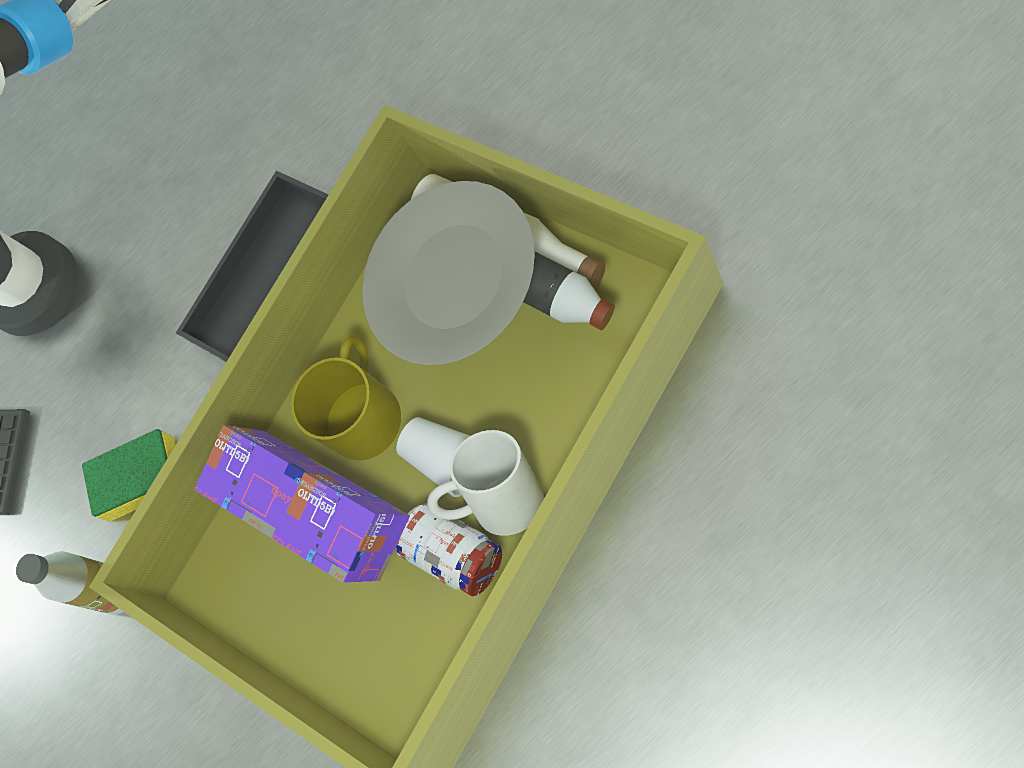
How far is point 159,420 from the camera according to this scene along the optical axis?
1.468 meters

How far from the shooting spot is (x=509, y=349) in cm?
135.4

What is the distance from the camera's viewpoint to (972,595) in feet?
3.737

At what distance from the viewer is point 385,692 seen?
1277mm

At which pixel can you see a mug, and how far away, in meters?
(486, 471), 1.281 meters

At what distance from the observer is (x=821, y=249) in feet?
4.216

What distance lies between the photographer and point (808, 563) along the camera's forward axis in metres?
1.192

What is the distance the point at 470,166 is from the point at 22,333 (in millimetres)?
624

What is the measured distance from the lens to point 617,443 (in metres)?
1.237

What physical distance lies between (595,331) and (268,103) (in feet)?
1.796

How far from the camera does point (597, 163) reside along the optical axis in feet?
4.580

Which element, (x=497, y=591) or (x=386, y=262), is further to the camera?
(x=386, y=262)

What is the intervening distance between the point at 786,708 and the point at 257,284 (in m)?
0.770

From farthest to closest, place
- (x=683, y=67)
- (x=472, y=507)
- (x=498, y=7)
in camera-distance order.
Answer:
(x=498, y=7) > (x=683, y=67) > (x=472, y=507)

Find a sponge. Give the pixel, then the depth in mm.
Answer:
(125, 474), 1419 mm

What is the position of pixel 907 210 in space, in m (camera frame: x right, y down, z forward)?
(0.404, -0.177, 1.270)

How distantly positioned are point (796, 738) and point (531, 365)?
465 mm

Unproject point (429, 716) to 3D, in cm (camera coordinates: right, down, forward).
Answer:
(-7.5, 30.3, 113.4)
